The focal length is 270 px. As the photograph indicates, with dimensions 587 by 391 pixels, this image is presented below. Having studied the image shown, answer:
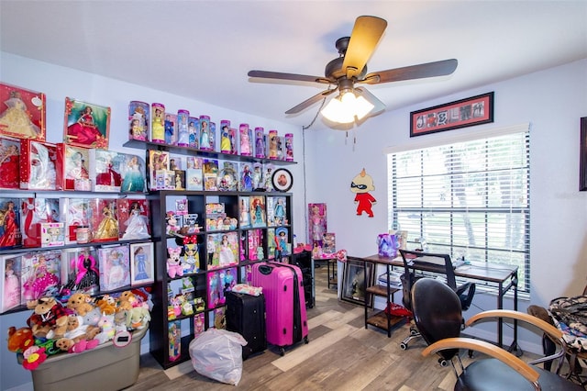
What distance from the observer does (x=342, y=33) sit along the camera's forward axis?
1767 mm

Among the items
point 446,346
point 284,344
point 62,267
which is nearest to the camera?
point 446,346

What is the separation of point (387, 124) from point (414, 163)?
0.60 metres

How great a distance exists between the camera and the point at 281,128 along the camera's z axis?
12.5 ft

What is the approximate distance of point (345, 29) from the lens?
68.1 inches

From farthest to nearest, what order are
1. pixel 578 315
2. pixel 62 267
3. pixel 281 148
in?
pixel 281 148 > pixel 62 267 > pixel 578 315

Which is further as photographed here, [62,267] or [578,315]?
[62,267]

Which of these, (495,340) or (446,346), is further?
(495,340)

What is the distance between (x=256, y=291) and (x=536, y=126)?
9.55 ft

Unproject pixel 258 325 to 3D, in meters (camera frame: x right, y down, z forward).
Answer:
(-0.32, 1.16, 2.43)

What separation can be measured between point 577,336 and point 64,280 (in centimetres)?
339

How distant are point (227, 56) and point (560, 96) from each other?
277cm

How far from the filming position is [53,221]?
2043 mm

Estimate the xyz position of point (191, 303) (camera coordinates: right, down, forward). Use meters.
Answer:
(-0.96, 1.01, 2.54)

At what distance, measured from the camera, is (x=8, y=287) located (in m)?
1.80

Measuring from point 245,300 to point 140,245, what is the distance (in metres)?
1.02

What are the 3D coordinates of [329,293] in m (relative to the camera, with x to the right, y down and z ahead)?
(0.54, 1.44, 4.00)

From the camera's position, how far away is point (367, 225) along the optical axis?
11.8 feet

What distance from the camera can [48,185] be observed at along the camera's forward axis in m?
1.97

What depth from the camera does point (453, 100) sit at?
2887 mm

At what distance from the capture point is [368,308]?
3445 mm

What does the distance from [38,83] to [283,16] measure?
197 cm

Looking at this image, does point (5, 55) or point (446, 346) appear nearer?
point (446, 346)
